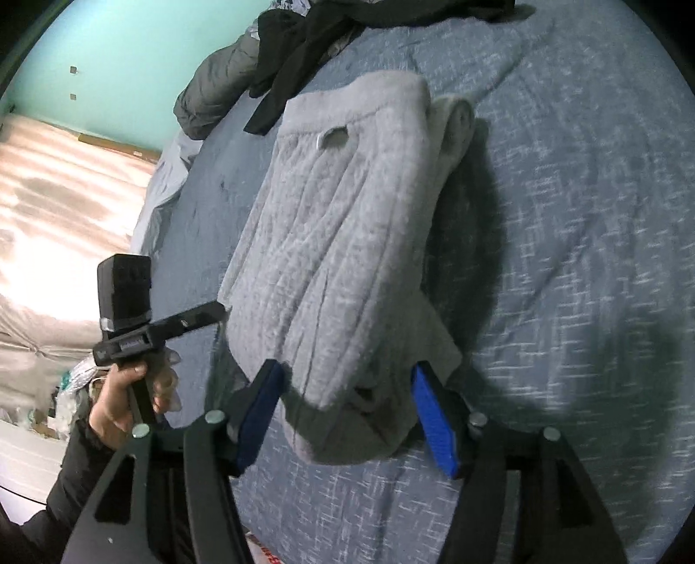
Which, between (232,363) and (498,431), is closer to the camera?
(498,431)

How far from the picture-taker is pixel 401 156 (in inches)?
4.05

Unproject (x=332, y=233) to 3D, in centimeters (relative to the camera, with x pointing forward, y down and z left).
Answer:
(12.1, -3.0, 0.7)

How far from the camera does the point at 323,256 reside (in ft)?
0.40

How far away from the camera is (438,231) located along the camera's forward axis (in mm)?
171

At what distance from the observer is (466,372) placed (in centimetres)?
13.7

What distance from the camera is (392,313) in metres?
0.11

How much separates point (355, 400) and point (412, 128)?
0.429 ft

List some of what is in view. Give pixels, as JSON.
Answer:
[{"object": "wooden floor", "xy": [57, 182]}]

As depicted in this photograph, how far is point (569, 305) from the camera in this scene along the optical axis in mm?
104

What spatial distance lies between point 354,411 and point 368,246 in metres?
0.08

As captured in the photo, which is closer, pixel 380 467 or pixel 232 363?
pixel 380 467

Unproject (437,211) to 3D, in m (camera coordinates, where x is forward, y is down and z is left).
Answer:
(0.174, -0.061, -0.063)

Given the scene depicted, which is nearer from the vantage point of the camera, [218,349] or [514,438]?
[514,438]

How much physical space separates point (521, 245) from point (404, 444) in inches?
5.44

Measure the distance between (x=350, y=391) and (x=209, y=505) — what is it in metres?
0.08

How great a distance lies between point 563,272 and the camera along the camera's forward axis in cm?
11.0

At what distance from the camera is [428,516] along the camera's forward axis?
0.380 ft
